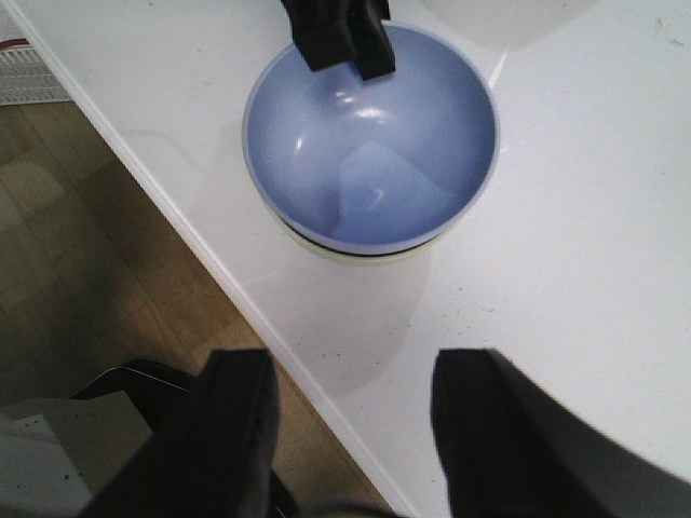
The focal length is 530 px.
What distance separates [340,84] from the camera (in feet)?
1.098

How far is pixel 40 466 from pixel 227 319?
2.048ft

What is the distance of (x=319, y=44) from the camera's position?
0.234m

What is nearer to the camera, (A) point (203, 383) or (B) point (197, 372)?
(A) point (203, 383)

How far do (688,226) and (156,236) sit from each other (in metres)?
1.167

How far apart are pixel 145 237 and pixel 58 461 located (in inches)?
28.65

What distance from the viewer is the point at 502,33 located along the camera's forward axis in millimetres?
452

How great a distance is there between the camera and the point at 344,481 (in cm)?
107.6

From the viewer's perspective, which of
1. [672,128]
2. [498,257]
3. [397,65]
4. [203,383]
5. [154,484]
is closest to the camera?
[154,484]

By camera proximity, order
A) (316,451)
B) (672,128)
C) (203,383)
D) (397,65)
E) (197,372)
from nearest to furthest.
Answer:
1. (203,383)
2. (397,65)
3. (672,128)
4. (316,451)
5. (197,372)

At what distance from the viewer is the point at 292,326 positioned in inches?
13.59

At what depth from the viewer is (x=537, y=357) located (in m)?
0.344

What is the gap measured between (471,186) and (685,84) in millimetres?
256

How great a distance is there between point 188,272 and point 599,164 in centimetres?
105.0

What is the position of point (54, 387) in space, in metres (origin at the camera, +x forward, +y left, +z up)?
(1.166, 0.624, -0.307)

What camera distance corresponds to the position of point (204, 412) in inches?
3.52

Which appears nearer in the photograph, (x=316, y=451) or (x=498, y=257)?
(x=498, y=257)

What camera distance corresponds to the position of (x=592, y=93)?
43.1 cm

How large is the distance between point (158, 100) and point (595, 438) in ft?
1.314

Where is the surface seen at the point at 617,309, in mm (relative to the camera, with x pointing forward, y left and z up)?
(359, -184, -42)

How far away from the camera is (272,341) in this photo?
0.341 m

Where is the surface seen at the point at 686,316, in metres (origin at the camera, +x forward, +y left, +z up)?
(0.359, -0.230, -0.047)

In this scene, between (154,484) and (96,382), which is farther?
(96,382)
